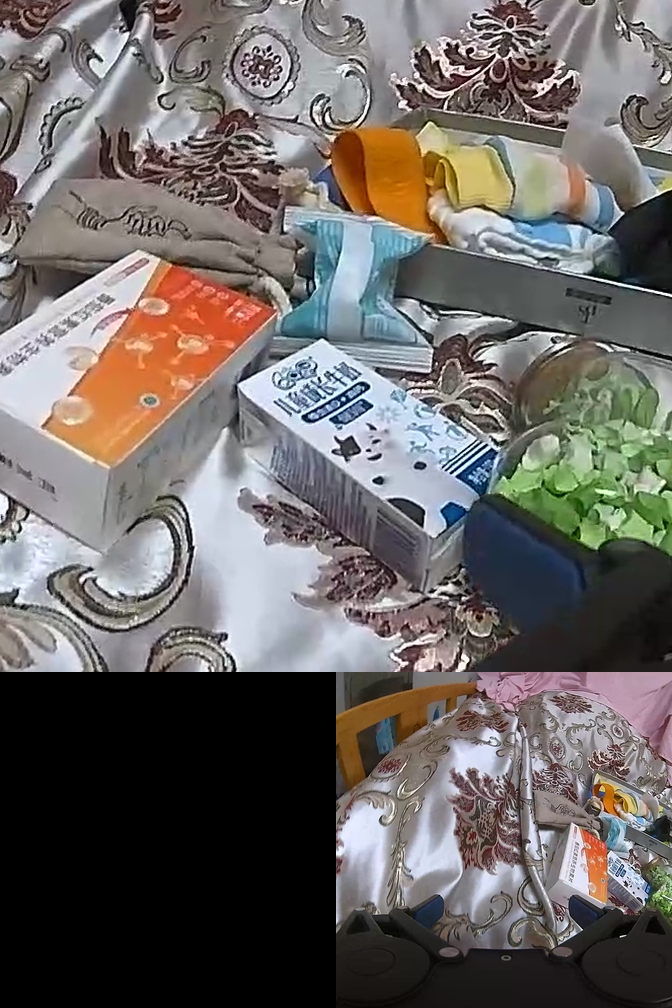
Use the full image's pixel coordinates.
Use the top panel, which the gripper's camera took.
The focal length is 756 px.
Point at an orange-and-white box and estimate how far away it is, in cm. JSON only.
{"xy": [113, 395], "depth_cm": 26.8}
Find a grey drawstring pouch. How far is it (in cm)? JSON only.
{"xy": [156, 232], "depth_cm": 39.3}
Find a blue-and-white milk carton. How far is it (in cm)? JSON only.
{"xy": [367, 446], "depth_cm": 28.5}
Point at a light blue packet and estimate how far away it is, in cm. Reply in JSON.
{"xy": [353, 275], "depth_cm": 33.4}
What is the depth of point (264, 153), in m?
0.522
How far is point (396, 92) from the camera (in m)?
0.619
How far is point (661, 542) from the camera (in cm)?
20.6
